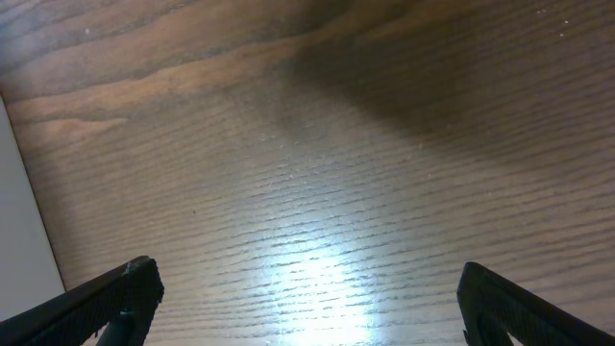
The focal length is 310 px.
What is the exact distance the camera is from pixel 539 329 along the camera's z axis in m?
0.063

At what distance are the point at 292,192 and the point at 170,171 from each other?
0.074 meters

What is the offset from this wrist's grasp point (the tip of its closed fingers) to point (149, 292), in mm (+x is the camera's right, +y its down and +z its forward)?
(-45, 1, -4)

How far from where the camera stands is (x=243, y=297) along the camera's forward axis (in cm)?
18.7

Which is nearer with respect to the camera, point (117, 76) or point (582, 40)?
point (582, 40)

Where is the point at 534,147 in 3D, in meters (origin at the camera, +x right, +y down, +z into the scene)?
(0.107, -0.011, 0.144)

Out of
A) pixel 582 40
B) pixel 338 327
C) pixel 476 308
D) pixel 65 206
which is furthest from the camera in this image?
pixel 65 206

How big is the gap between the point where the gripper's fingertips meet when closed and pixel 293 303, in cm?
9.6

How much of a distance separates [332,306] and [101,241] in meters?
0.153

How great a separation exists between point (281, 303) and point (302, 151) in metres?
0.091

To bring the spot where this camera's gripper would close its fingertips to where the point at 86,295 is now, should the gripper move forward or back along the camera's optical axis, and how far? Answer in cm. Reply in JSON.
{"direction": "back", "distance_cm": 2.8}

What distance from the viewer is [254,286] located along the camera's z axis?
0.184 m

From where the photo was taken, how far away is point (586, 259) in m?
0.148

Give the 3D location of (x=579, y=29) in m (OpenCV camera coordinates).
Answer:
(0.119, -0.062, 0.134)

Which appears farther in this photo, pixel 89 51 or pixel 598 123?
pixel 89 51

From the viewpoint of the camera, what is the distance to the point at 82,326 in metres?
0.065

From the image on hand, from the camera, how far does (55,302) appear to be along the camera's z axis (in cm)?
6.4

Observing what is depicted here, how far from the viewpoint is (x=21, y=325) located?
56 mm

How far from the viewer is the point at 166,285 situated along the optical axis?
0.197 metres

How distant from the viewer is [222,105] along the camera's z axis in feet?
0.559

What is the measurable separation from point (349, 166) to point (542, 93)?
3.69 inches

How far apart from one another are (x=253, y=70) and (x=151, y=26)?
64 millimetres

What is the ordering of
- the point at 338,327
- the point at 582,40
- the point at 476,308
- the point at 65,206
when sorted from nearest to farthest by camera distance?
the point at 476,308, the point at 582,40, the point at 338,327, the point at 65,206

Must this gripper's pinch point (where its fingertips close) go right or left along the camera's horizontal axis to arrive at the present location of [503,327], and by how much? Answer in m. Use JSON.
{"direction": "right", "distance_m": 0.048}

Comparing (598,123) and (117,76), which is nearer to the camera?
(598,123)

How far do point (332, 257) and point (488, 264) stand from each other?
0.260ft

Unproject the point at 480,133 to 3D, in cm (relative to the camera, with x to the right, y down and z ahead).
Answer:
(8.4, -1.8, 14.8)
